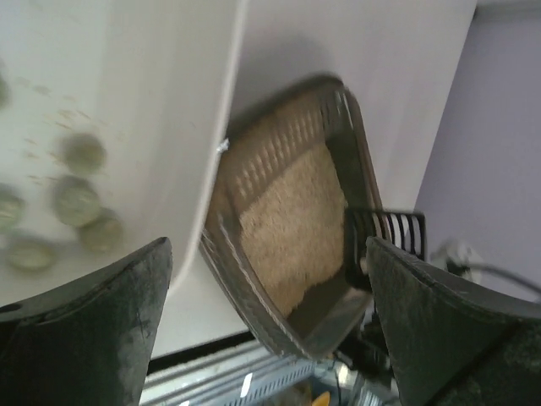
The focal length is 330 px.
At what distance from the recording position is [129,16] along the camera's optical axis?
27.1cm

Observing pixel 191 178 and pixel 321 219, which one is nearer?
pixel 191 178

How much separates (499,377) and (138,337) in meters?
0.103

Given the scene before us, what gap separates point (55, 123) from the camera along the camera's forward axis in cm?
25.6

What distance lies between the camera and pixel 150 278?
0.123 meters

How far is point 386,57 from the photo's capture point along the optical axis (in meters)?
0.554

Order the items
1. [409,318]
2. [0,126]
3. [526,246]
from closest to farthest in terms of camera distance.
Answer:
[409,318] → [0,126] → [526,246]

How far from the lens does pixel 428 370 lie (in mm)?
90

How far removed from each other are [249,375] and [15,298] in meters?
0.382

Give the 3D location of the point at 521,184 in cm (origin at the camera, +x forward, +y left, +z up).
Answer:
(73.0, -55.8, 4.2)

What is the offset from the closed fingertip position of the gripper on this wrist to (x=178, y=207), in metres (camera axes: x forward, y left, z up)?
(0.144, 0.082, 0.015)

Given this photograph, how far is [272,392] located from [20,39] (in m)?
0.610

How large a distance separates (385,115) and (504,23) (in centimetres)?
46.0

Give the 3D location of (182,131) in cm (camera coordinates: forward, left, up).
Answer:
(29.9, 8.3, 6.6)

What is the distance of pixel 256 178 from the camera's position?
32.6 cm

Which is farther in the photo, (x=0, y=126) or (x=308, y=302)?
(x=308, y=302)

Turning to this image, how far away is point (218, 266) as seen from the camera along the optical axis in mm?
330

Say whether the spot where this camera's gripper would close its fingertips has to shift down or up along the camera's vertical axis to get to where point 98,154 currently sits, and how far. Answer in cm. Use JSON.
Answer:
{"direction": "up", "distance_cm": 6.1}

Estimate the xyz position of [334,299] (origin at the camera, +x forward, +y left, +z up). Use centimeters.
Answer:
(52.0, -9.7, -15.2)

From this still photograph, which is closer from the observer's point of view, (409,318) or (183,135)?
(409,318)

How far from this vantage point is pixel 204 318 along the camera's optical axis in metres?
0.427

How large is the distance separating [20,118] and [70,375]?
0.782ft

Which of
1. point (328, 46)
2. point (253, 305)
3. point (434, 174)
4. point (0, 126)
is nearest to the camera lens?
point (0, 126)

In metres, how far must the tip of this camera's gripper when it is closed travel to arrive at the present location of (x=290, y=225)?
0.320

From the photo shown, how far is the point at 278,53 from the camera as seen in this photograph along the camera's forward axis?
392 mm

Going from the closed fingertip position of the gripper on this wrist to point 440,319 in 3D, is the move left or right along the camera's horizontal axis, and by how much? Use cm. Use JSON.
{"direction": "right", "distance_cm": 4.5}

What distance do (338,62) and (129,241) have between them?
0.368 metres
